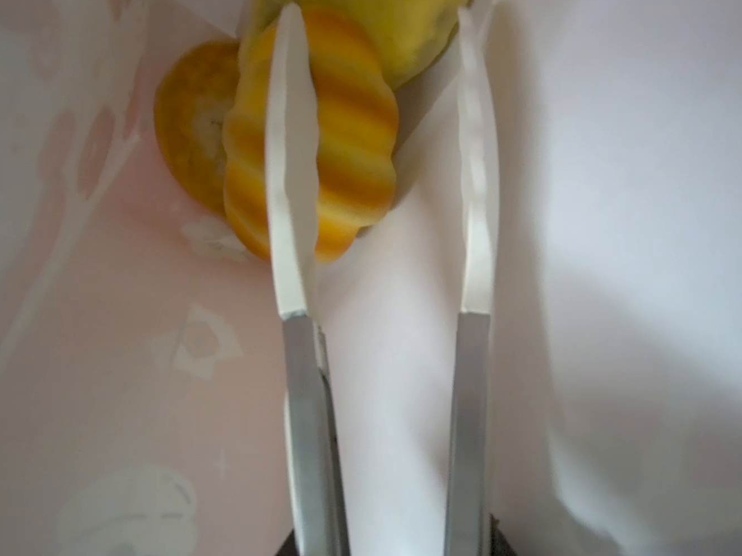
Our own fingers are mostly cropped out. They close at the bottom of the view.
[request] For the next grasp on the striped yellow croissant located at <353, 132>, shift left or shift right?
[reply] left
[request] Moving forward 20 cm along where it's aimed, does the hand stay short of the striped yellow croissant located at <353, 132>?
[reply] nope
